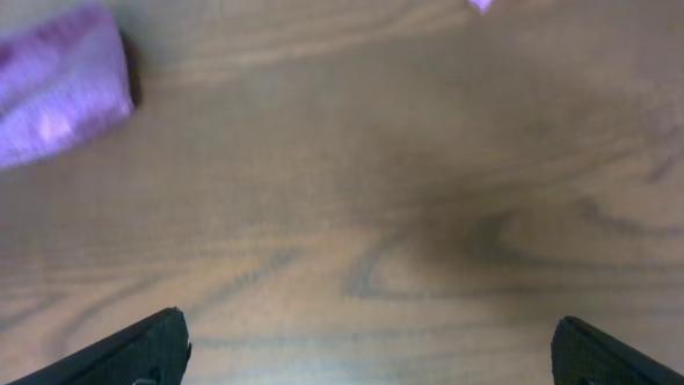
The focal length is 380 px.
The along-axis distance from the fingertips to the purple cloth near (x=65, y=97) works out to 25 centimeters.
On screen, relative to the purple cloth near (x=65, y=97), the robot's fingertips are lower.
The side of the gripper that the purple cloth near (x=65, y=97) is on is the left.
